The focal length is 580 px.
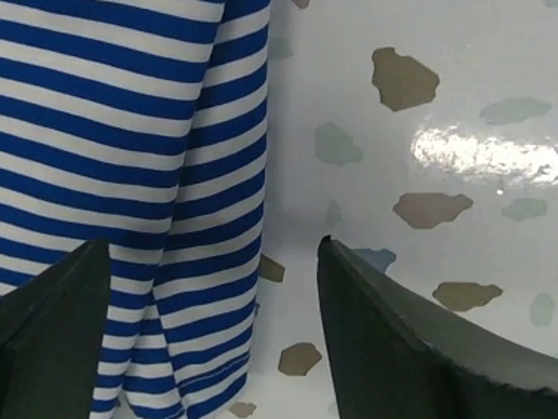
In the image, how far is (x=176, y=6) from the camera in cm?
12.8

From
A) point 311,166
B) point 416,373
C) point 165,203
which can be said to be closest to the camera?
point 416,373

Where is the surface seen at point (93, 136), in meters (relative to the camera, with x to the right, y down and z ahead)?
(-0.046, -0.018, 0.140)

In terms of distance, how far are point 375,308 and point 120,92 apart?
79 mm

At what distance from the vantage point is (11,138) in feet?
0.47

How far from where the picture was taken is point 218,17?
12.9cm

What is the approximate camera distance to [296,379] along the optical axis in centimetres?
20.2

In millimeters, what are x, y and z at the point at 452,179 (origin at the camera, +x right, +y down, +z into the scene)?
(48, -8, 168)

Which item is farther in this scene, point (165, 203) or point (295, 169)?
point (295, 169)

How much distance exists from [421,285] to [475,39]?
0.07m

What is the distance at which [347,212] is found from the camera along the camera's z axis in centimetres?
17.5

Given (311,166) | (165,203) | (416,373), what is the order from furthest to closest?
(311,166) > (165,203) > (416,373)

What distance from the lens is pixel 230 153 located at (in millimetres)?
151

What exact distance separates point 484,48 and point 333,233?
0.07 meters

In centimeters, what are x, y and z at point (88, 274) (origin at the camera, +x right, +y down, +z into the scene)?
(-4.0, 1.4, 12.0)

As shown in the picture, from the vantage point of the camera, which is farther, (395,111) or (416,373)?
(395,111)

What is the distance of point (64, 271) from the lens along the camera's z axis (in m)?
0.11

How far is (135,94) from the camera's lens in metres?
0.14

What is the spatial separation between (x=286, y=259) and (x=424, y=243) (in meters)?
0.04

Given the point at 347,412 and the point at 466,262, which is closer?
the point at 347,412

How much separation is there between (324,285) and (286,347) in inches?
2.57

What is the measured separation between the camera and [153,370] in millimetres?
179

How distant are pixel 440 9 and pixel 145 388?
13.9 centimetres
